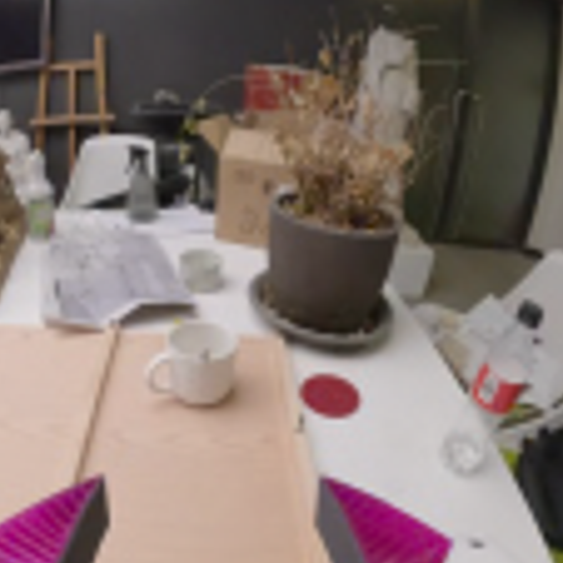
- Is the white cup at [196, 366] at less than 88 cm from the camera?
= Yes
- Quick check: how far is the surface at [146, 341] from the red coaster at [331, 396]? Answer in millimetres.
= 302
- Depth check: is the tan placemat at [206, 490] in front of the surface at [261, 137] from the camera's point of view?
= Yes
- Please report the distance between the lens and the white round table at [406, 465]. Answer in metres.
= 0.514
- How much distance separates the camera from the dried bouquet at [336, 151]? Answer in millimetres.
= 695
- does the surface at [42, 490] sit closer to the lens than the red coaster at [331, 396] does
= Yes
